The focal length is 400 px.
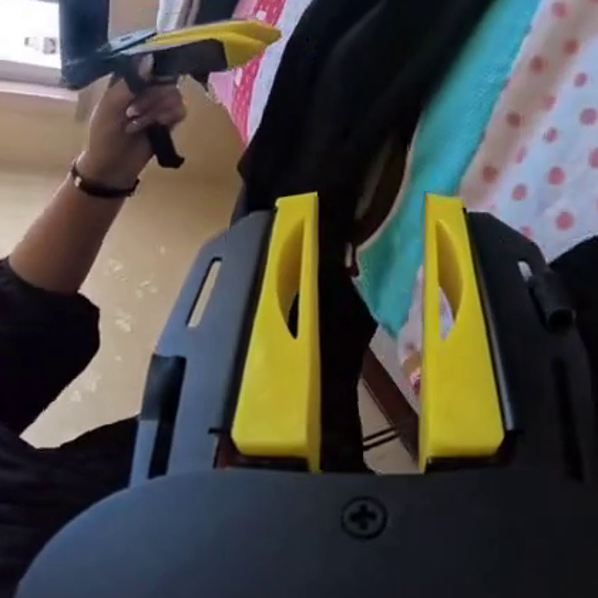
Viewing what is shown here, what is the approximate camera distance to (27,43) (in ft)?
4.141

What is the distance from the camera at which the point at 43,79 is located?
1351mm

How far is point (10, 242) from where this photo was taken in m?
1.196

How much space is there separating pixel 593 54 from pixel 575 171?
0.057m

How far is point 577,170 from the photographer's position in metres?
0.139

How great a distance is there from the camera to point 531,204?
0.161m

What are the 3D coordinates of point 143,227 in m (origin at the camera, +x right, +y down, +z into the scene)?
(-0.616, -0.258, 1.498)

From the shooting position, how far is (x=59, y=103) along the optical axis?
1.375 meters

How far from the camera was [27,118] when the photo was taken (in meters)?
1.373

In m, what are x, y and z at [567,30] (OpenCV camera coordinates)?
(0.124, -0.121, 0.128)

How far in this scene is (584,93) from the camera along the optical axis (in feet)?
0.426

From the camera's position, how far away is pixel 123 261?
4.374 feet

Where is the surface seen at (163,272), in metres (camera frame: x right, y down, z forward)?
(-0.478, -0.079, 1.373)
